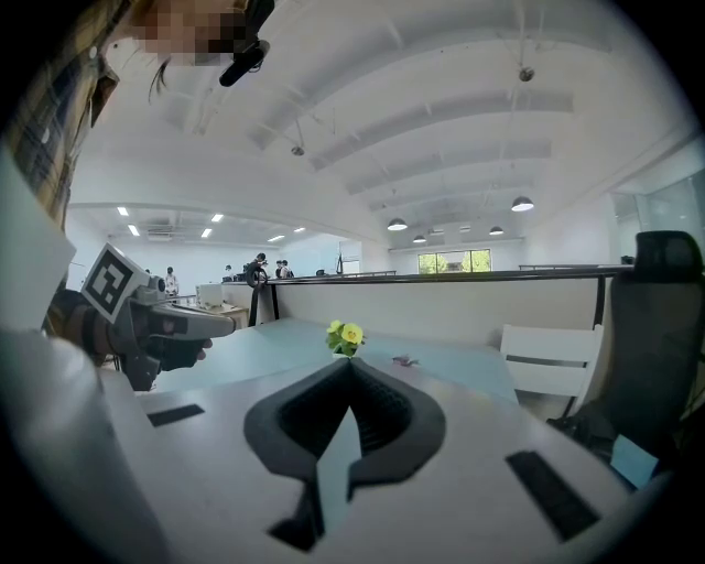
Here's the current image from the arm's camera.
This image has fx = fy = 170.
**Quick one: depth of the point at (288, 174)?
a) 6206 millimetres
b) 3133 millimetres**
b

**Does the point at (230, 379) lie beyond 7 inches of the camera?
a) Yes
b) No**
a

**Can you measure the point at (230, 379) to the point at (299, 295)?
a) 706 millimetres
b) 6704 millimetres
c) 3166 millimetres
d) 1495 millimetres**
a

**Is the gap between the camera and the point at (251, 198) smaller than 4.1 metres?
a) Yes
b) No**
a

